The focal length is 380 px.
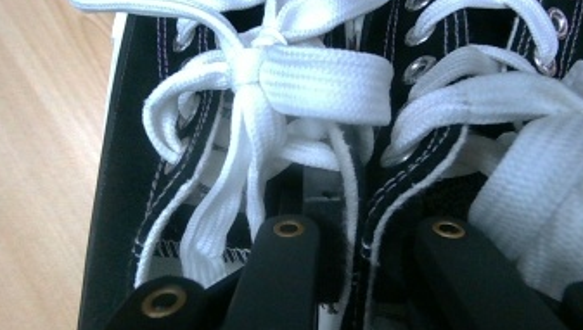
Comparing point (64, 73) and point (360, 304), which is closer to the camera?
point (360, 304)

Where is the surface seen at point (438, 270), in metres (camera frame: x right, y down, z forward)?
(0.025, 0.018, 0.063)

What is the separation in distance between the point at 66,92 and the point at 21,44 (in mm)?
48

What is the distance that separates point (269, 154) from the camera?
88mm

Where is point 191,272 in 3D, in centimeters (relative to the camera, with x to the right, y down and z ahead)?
(-2.5, 2.7, 9.7)

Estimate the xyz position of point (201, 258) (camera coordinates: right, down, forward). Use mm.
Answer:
(-23, 24, 97)

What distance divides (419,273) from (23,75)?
0.250 meters

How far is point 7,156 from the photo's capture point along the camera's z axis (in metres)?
0.216

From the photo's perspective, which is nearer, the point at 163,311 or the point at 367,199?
the point at 163,311

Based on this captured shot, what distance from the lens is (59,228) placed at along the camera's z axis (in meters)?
0.203

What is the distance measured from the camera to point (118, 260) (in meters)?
0.108

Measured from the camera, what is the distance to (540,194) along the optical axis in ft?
0.237

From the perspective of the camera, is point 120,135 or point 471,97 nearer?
point 471,97

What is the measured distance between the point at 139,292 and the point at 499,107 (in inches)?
3.11

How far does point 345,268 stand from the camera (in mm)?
84

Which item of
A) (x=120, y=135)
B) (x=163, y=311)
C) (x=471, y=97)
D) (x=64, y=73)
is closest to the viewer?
(x=163, y=311)

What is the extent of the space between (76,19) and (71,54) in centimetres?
2.3

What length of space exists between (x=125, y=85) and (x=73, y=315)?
138 millimetres

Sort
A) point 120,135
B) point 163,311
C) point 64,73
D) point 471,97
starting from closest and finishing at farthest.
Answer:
point 163,311, point 471,97, point 120,135, point 64,73

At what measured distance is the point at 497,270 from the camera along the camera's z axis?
61mm

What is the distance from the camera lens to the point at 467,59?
0.090m

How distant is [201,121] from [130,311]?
54 millimetres

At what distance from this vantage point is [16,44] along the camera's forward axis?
23.2cm
